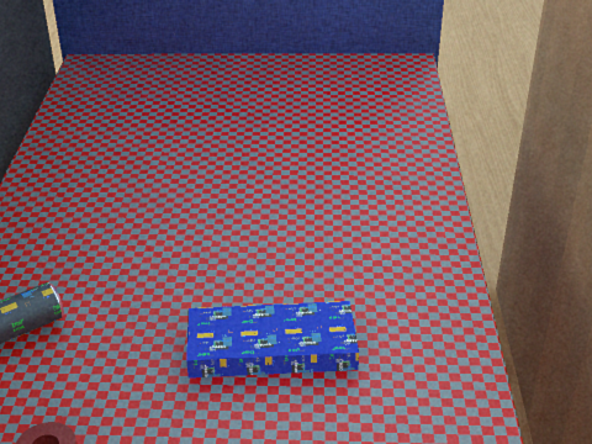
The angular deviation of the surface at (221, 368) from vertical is 0 deg.
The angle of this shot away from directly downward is 54 deg.
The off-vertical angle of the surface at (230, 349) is 90 deg.
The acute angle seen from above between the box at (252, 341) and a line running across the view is 4 deg.
